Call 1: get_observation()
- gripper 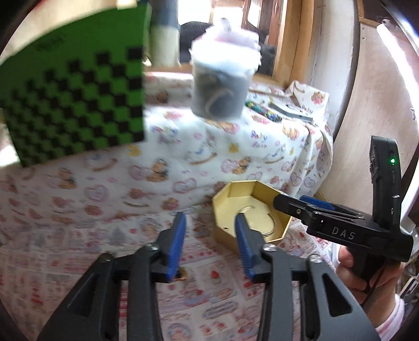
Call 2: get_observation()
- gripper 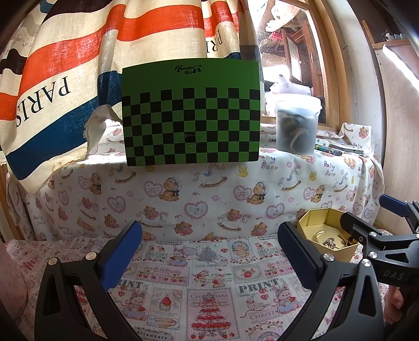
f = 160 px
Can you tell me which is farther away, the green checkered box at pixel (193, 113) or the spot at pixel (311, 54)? spot at pixel (311, 54)
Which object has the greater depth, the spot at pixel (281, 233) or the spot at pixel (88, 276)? spot at pixel (281, 233)
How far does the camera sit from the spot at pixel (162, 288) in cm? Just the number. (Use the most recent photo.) 15.9
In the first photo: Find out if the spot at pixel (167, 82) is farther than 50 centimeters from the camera no
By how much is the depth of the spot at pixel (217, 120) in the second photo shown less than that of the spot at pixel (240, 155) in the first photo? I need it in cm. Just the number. 5.5
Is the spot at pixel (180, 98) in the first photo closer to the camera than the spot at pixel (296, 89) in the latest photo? yes
